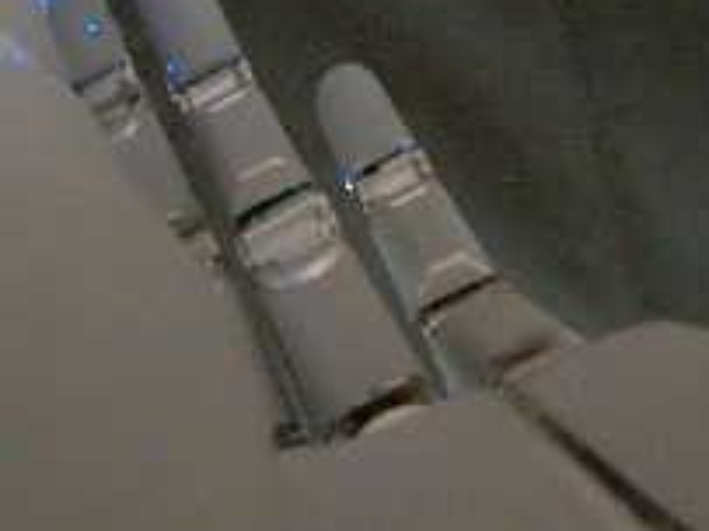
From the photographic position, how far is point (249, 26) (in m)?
0.484

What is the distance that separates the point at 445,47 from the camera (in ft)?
1.647

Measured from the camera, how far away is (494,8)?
503mm

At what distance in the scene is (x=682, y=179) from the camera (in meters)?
0.529

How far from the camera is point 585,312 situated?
53.4cm

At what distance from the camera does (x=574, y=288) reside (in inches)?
20.90
